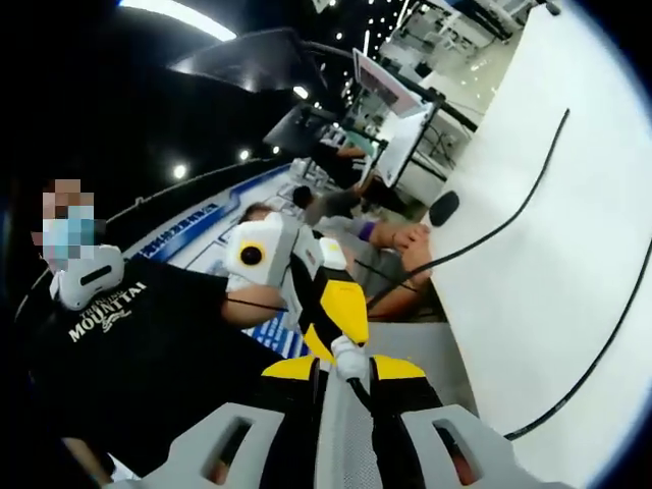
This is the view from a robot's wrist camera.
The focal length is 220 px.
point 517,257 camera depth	0.230 m
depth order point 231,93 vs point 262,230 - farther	point 231,93
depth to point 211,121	2.069 m
